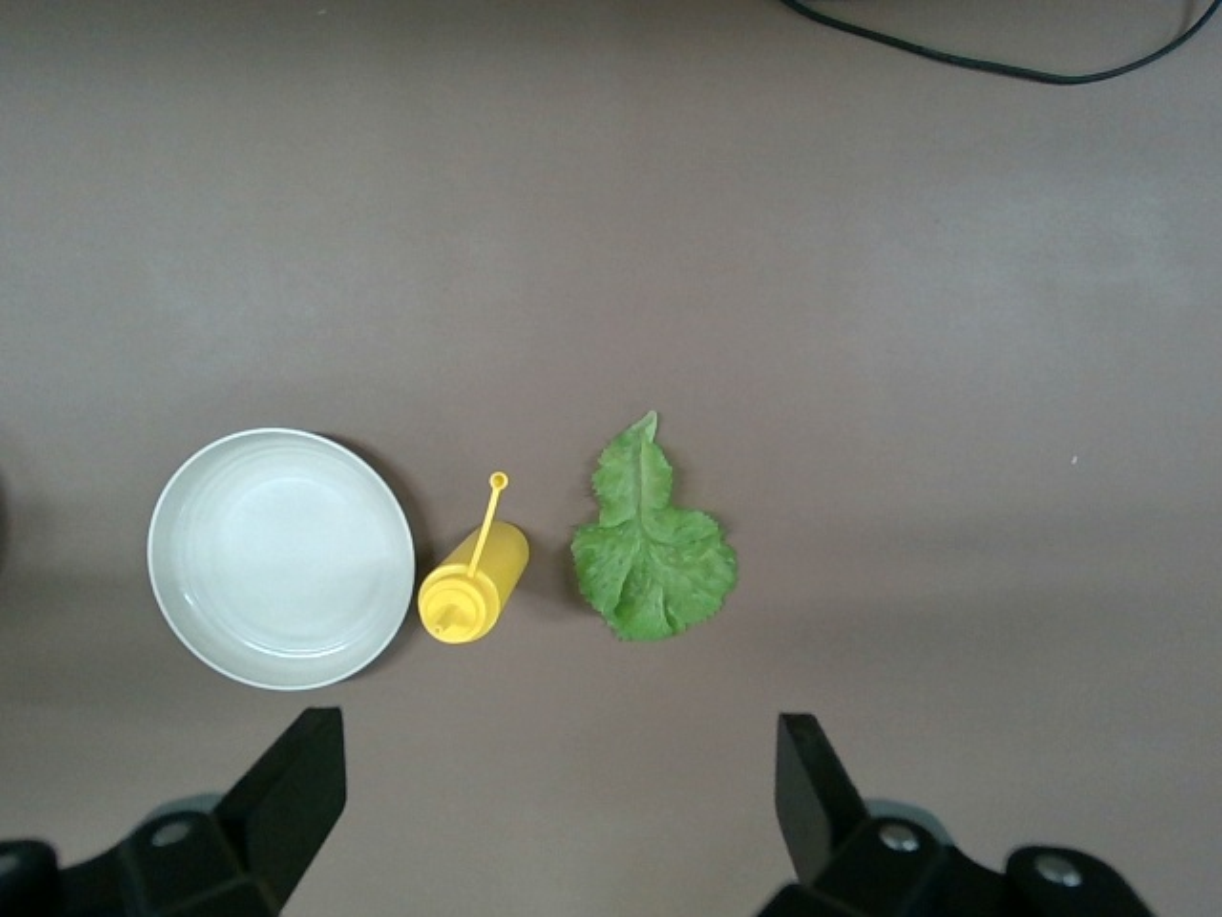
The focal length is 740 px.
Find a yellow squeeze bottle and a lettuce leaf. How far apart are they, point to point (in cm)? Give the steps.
Yellow squeeze bottle: pixel (474, 587), depth ≈ 41.7 cm
Lettuce leaf: pixel (653, 539), depth ≈ 54.2 cm
Gap in the image plane ≈ 10.9 cm
Depth gap = 54.2 - 41.7 = 12.5 cm
Distance = sqrt(gap in the image plane^2 + depth gap^2) = sqrt(10.9^2 + 12.5^2) = 16.6 cm
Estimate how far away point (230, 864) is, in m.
0.103
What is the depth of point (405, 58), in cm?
52.4
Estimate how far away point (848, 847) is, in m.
0.104
